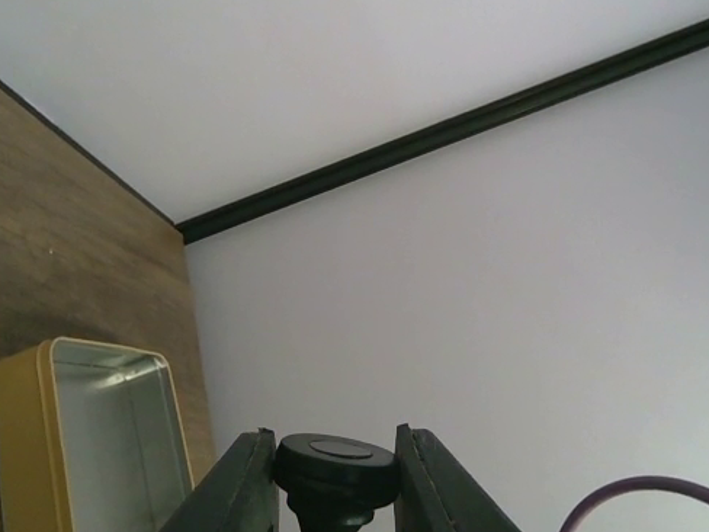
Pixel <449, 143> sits 91.3 centimetres from the camera.
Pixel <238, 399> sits 83.6 centimetres from the camera.
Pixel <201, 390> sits 78.1 centimetres from the camera.
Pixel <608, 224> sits 82.0 centimetres from the camera.
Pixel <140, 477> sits 57.1 centimetres from the camera.
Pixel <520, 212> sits 85.3 centimetres from the camera.
